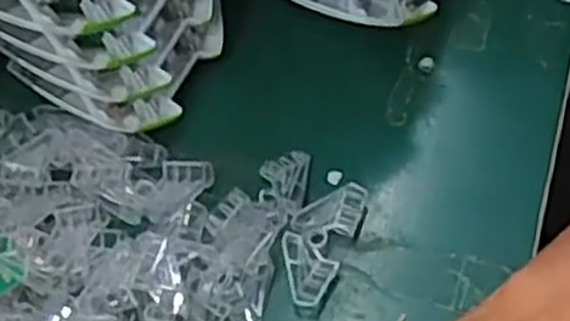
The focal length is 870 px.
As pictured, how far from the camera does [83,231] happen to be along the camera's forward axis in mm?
431

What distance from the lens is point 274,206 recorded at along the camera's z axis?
1.423ft

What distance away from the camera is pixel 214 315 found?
40.1cm

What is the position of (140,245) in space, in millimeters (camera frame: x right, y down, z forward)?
(-70, 41, 419)

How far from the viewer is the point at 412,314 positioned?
1.323 feet

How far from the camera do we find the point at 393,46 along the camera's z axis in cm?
48.4

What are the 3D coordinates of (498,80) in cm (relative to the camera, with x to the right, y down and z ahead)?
(11.7, -4.4, 47.3)

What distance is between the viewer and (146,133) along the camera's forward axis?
0.460 meters

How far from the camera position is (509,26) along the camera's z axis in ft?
1.613

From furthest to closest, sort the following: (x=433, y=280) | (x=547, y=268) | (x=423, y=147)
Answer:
(x=423, y=147) → (x=433, y=280) → (x=547, y=268)

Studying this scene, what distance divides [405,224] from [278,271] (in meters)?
0.067

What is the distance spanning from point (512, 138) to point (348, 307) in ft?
0.425

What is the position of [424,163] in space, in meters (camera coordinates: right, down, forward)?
(0.073, 0.002, 0.452)

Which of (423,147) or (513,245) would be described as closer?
(513,245)

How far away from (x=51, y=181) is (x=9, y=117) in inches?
2.65

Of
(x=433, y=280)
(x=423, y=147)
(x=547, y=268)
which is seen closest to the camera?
(x=547, y=268)

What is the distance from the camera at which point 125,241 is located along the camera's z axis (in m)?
0.424

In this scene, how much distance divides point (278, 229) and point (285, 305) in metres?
0.038

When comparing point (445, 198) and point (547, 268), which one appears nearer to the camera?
point (547, 268)

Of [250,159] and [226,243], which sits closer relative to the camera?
[226,243]

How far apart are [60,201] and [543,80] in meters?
0.265

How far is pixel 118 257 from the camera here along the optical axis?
0.420m
